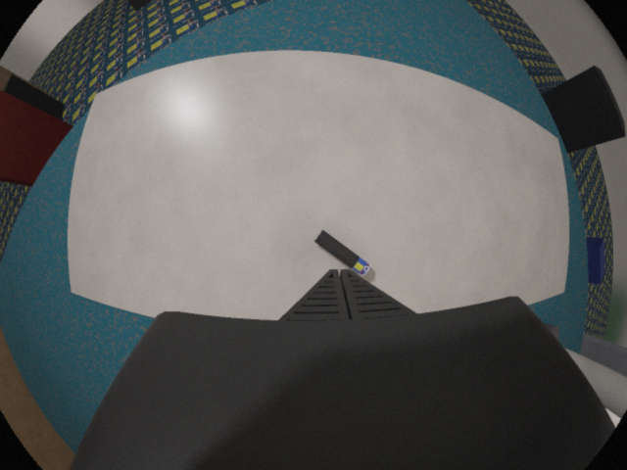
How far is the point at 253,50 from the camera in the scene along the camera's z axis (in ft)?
0.524

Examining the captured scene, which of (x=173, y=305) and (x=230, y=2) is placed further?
(x=230, y=2)

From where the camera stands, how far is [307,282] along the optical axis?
0.532ft

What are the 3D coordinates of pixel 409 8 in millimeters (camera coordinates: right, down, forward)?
(130, -308, 169)

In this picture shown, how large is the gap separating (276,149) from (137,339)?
0.730 ft

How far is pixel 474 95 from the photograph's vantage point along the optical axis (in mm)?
171

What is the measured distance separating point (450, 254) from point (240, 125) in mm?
207

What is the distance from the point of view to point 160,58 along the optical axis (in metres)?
0.154

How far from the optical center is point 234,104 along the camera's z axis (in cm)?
15.9

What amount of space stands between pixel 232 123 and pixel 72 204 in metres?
0.223

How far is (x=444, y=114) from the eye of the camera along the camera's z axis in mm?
169

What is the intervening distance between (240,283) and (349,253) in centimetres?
8.4

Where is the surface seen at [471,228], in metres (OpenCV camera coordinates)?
(0.146, -0.006, 0.170)

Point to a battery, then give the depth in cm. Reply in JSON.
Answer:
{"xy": [342, 253], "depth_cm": 15.3}

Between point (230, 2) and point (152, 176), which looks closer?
point (152, 176)

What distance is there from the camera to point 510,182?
0.173 meters

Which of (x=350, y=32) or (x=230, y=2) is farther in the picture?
(x=230, y=2)

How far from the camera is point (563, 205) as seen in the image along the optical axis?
0.596 ft
